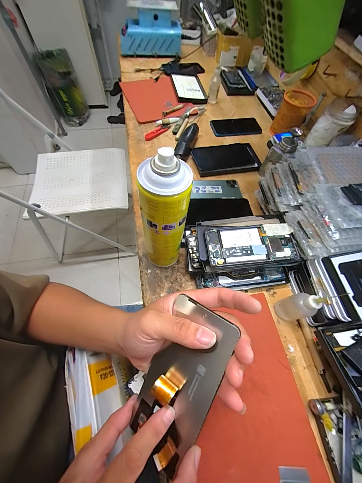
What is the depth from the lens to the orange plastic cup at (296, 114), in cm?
56.1
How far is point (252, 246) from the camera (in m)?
0.331
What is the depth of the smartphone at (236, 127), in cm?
60.9
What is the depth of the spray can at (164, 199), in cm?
28.3
